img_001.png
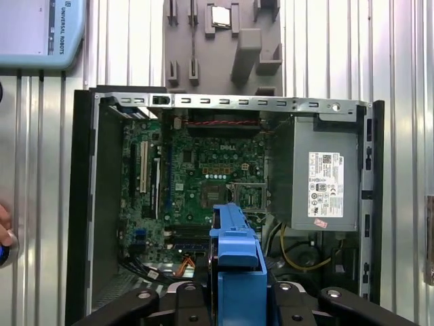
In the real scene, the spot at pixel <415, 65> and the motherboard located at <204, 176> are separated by 17.3 in, point to point.
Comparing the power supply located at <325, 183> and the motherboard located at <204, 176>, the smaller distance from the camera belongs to the power supply.
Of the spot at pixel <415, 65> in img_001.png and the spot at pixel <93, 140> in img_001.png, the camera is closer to the spot at pixel <93, 140> in img_001.png.
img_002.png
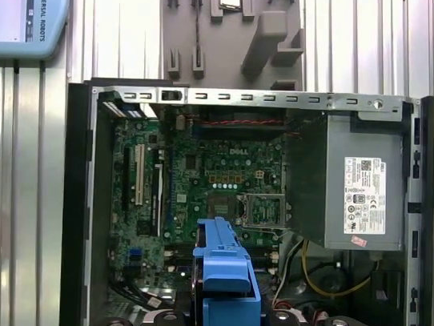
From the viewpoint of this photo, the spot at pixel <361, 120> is 12.7 in away.
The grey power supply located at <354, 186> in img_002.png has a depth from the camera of 12.9 in.
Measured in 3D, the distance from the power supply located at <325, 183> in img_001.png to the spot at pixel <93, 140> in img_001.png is 10.9 in.
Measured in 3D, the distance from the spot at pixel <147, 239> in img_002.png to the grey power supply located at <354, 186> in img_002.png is 11.0 in.
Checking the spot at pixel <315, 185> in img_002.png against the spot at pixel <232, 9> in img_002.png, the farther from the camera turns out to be the spot at pixel <232, 9> in img_002.png.
